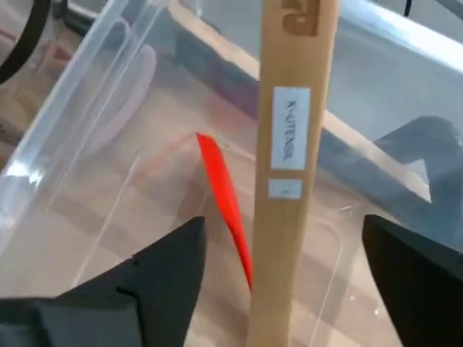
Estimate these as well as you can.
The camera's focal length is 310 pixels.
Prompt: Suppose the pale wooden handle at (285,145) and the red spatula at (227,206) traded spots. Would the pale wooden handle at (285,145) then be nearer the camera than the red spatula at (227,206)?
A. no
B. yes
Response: A

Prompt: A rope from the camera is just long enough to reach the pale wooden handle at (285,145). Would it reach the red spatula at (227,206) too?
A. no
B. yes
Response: A

